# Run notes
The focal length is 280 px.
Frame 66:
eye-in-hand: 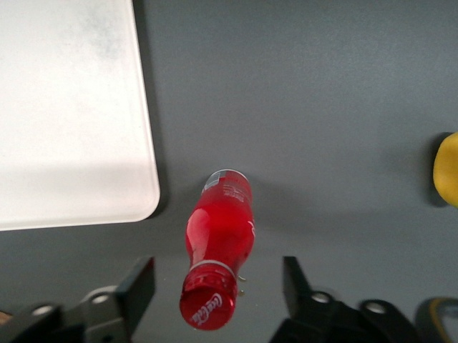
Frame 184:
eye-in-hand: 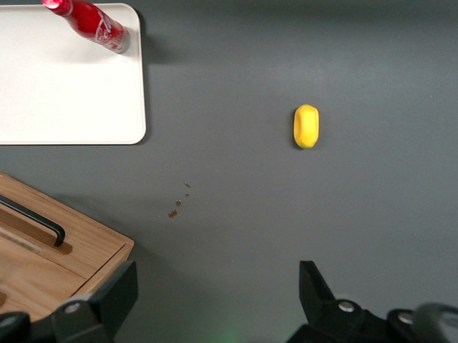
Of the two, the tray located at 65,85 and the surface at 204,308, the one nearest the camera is the tray located at 65,85.
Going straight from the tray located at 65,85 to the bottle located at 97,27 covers 18.7 cm.
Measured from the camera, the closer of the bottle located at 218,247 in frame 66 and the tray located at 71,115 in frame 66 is the bottle.
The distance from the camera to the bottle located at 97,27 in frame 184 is 42.9 cm.
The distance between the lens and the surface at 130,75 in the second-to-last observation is 28.0 cm.
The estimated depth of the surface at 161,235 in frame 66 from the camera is 32.2 cm.
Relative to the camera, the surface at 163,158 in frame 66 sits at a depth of 30.0 cm.
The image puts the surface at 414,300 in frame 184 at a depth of 62.0 cm.
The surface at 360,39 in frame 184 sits 51.9 cm from the camera.
